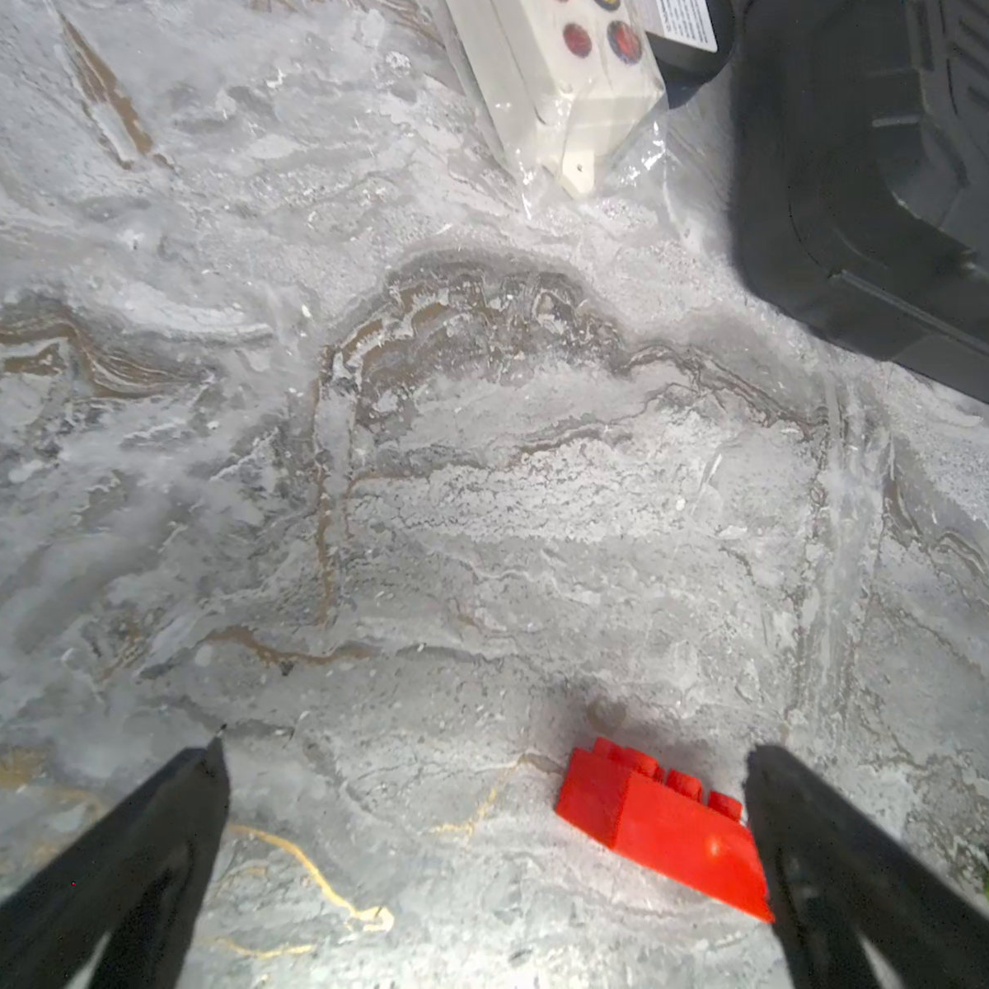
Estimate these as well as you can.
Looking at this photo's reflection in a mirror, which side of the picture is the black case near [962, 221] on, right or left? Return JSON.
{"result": "left"}
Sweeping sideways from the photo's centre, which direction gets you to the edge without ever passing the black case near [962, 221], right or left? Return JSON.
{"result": "left"}
